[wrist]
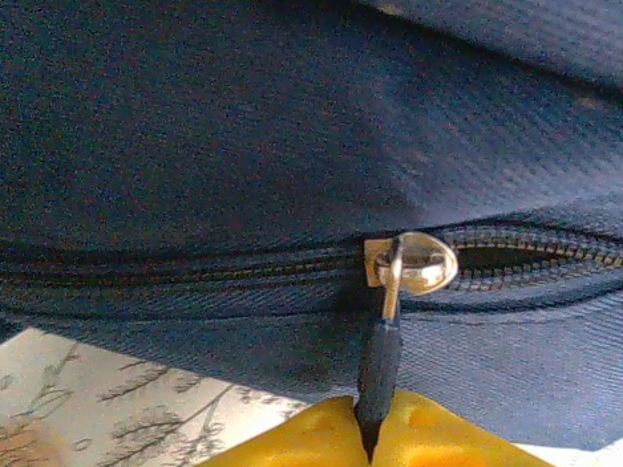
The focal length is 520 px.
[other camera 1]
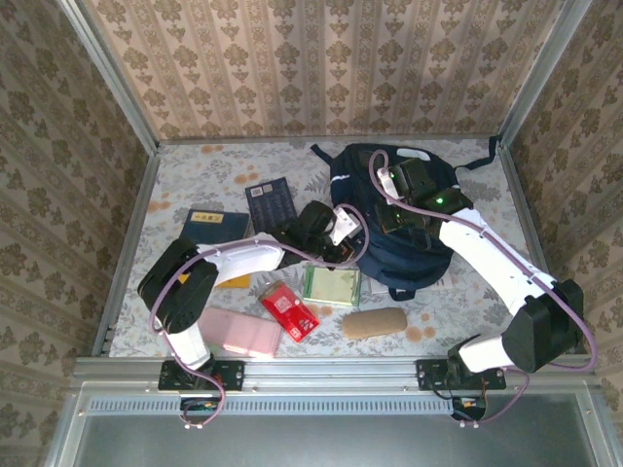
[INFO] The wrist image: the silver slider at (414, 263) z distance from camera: 7.8 cm
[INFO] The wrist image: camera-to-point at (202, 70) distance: 6.9 cm
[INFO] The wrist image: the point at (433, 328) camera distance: 9.3 cm
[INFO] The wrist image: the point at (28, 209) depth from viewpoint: 8.4 cm
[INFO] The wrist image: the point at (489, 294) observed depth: 8.7 cm
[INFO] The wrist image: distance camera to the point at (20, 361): 16.5 cm
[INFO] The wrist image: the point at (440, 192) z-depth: 6.9 cm
